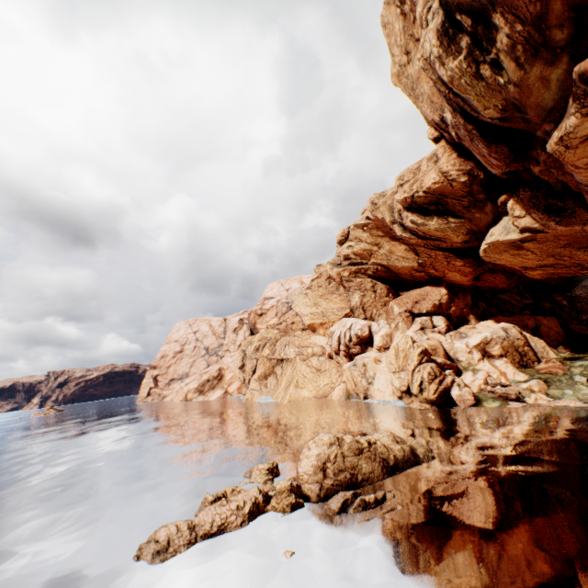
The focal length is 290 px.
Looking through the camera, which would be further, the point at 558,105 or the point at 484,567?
the point at 558,105

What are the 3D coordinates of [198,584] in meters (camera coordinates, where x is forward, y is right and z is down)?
(10.16, -3.29, 10.05)

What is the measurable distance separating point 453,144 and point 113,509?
45.1m

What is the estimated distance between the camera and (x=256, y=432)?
3177 centimetres

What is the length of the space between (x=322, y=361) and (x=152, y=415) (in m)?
34.4

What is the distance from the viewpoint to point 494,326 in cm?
3872

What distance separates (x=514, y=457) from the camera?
1738 centimetres

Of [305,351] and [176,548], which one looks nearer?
[176,548]

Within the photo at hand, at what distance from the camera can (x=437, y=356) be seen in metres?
38.1

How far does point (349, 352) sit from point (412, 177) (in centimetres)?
3093

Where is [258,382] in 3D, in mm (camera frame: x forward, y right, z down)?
(62438, -7512, 18829)

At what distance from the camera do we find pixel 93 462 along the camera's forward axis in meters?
27.7

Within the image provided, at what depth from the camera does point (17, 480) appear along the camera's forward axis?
25.1m

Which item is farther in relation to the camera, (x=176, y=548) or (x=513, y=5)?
(x=513, y=5)

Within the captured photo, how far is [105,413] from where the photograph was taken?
231 ft

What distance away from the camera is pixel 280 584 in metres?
9.70

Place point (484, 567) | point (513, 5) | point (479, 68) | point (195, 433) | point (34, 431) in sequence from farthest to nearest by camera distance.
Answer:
point (34, 431), point (195, 433), point (479, 68), point (513, 5), point (484, 567)

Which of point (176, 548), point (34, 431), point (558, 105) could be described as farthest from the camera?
point (34, 431)

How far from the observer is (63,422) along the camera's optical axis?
6350 centimetres

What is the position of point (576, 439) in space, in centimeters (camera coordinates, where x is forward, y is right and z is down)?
(1880, 1806, 931)

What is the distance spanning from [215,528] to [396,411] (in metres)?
25.9

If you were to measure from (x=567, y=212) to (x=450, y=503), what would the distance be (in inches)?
1054

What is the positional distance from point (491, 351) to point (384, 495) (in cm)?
3015
